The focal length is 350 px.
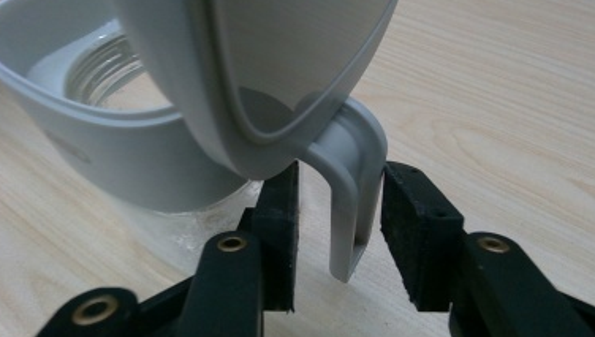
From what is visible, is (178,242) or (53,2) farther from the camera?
(178,242)

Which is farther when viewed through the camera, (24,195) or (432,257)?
(24,195)

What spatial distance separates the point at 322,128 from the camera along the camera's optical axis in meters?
0.087

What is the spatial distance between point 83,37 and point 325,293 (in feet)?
0.443

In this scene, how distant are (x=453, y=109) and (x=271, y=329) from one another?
0.571ft

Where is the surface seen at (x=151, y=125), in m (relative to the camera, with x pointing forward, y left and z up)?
(0.070, 0.029, 0.009)

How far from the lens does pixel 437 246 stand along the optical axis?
0.073 meters

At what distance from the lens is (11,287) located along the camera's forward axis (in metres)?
0.153

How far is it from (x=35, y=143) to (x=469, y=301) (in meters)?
0.232

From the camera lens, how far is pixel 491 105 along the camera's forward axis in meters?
0.225

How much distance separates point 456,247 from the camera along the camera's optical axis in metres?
0.073

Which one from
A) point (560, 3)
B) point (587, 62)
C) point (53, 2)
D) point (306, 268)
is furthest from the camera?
point (560, 3)

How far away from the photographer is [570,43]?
0.890 feet

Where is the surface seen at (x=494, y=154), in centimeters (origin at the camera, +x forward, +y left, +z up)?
(20.0, -11.7, 0.8)

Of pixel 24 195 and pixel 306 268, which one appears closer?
pixel 306 268

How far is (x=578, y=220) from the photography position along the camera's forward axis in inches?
6.82

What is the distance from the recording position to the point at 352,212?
92 mm

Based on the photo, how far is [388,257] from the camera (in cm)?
16.2

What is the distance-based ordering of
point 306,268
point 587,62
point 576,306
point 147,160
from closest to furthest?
point 576,306 → point 147,160 → point 306,268 → point 587,62

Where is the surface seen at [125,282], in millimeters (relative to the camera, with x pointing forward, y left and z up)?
(154, 75, -50)

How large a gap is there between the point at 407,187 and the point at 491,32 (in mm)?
263

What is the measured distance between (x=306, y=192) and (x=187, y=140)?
108mm

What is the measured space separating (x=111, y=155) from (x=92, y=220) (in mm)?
110
